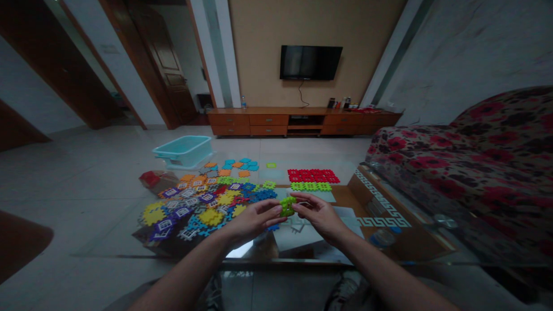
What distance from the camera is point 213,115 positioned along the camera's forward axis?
168.3 cm

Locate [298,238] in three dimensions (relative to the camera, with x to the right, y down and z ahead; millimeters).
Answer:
(89, 453, 589)

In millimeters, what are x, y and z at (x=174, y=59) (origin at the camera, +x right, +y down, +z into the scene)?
(-1667, -2080, 2175)

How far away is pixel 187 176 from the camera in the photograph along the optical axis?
2.111ft

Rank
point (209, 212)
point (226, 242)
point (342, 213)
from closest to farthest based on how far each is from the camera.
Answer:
point (226, 242) < point (209, 212) < point (342, 213)

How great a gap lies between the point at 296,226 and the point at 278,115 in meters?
1.618

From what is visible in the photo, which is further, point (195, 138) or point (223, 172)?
point (195, 138)

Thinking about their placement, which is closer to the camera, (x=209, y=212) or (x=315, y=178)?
(x=209, y=212)

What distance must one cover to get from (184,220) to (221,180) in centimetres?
21.9

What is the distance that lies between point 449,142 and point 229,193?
1495mm

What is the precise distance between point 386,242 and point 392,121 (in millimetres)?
2042

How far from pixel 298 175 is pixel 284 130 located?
1421 millimetres

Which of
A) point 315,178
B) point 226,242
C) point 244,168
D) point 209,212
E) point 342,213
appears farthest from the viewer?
point 342,213

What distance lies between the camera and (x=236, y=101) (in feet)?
6.378

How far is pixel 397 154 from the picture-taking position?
3.300 ft

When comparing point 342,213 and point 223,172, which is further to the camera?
point 342,213

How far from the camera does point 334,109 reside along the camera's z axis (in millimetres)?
2193

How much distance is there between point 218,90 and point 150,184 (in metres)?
1.677

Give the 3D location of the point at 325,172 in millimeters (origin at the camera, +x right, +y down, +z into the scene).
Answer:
(236, 108, 682)

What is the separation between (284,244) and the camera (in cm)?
56.8

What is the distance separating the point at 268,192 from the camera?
0.550m

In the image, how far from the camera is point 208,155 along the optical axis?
78.7 centimetres

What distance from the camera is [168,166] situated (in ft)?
2.206
